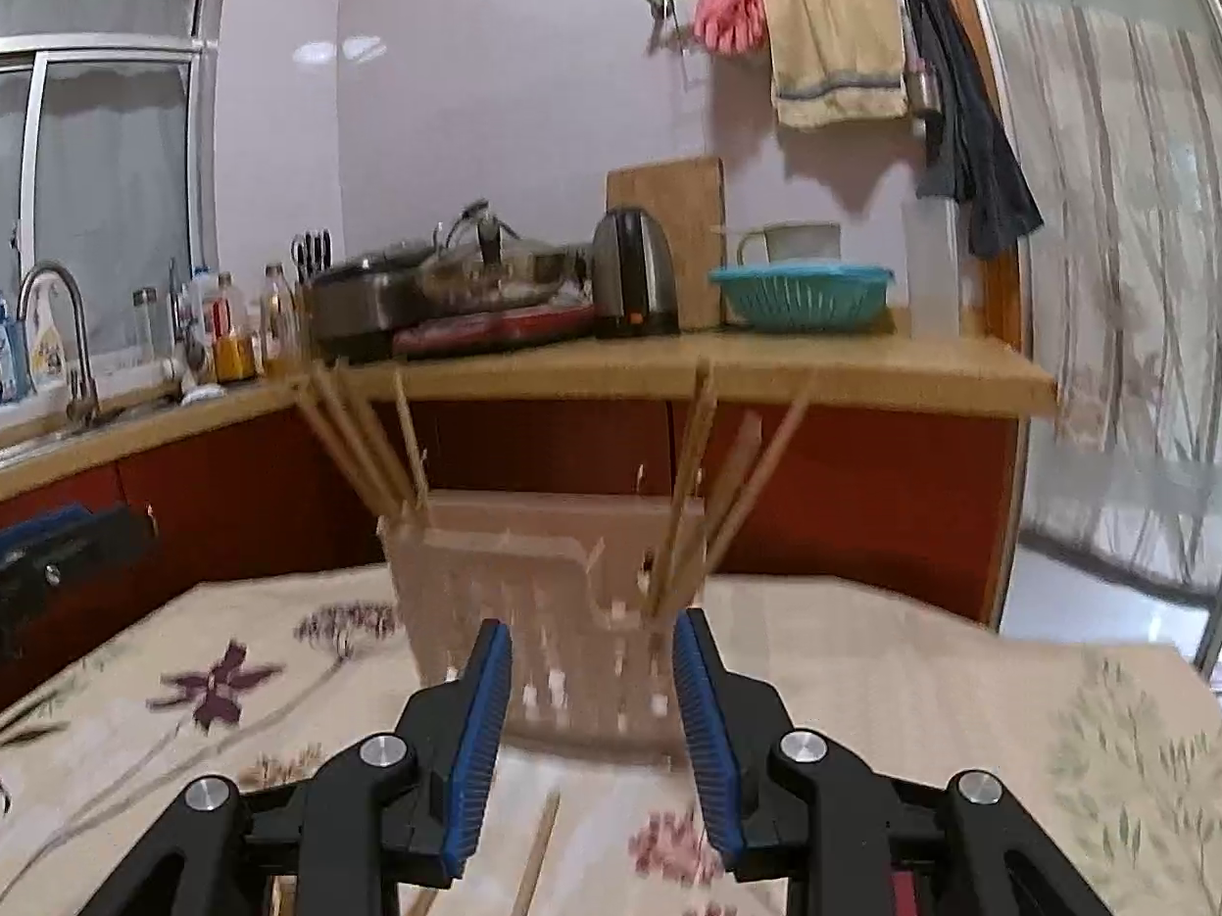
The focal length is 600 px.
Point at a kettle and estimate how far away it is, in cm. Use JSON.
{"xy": [630, 257], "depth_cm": 91.8}
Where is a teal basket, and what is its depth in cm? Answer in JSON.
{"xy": [799, 296], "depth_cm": 81.8}
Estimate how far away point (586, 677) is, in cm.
31.8
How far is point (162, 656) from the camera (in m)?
0.46
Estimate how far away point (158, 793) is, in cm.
29.1
